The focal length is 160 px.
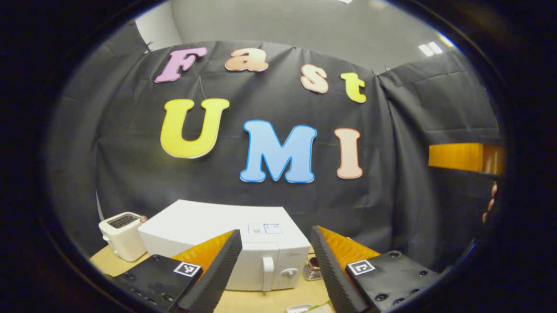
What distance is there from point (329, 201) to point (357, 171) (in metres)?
0.244

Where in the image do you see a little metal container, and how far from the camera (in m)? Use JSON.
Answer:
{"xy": [312, 269], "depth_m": 0.346}

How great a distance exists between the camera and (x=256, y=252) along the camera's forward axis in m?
0.267

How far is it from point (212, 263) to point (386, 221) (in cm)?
101.2

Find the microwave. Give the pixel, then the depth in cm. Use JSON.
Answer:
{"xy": [253, 260], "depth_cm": 26.7}

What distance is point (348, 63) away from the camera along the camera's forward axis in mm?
927

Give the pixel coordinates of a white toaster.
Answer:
(121, 234)

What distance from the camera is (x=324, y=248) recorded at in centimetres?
10.1

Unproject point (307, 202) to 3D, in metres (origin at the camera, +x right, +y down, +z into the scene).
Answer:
(0.144, 0.252, 0.703)

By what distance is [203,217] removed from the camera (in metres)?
0.368

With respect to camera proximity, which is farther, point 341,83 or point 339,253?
point 341,83

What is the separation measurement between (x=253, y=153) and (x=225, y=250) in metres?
0.582

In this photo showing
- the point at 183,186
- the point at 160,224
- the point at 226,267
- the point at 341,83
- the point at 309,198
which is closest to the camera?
the point at 226,267

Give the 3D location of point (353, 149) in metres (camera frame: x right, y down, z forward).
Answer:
(0.420, -0.045, 0.781)

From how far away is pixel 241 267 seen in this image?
0.264 metres

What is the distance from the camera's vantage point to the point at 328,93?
0.820m

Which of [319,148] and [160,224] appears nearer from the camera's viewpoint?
[160,224]

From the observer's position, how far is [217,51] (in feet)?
2.262

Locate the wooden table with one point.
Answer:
[251, 308]

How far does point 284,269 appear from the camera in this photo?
28.2 cm

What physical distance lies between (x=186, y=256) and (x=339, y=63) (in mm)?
1337
